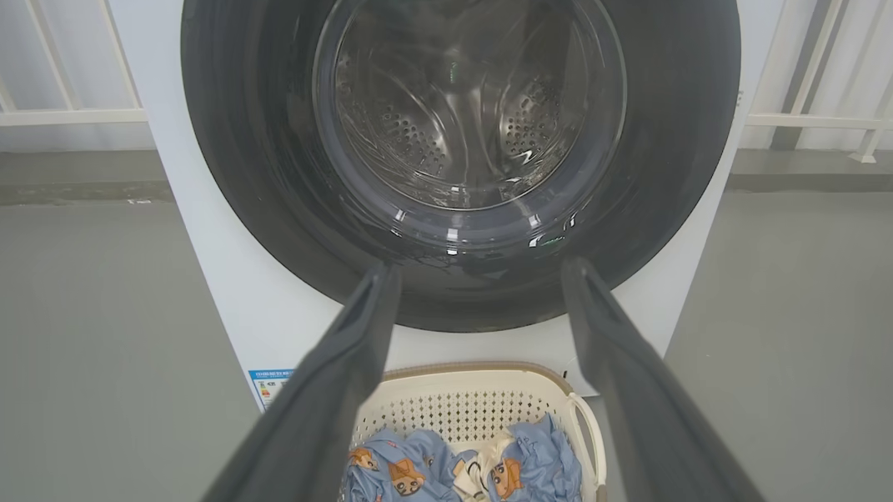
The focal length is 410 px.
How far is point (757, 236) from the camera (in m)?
1.100
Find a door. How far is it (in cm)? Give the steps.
Pixel: (668, 114)
Edge pixels: (191, 119), (731, 119)
Apparent size = 731 − 191 = 540 px
True size ≈ 47.1 cm
Depth = focal length × true size ÷ apparent size = 410 × 47.1 ÷ 540 = 35.8 cm
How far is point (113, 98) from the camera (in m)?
1.009
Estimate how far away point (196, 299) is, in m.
0.779
